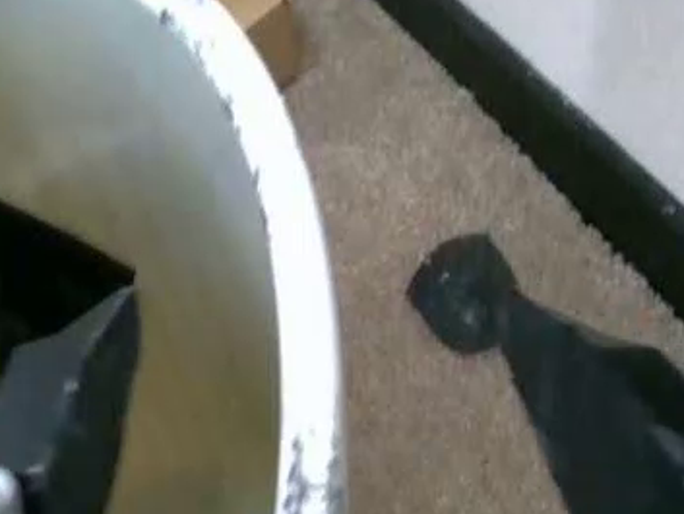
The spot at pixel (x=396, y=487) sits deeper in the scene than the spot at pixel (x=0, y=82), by 184 millimetres.
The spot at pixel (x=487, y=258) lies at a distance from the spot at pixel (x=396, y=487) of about 129 millimetres.
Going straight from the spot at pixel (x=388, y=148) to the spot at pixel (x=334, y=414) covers 401 millimetres.
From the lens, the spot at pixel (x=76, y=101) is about 174 millimetres away.
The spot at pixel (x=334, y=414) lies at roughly 88 millimetres from the camera.
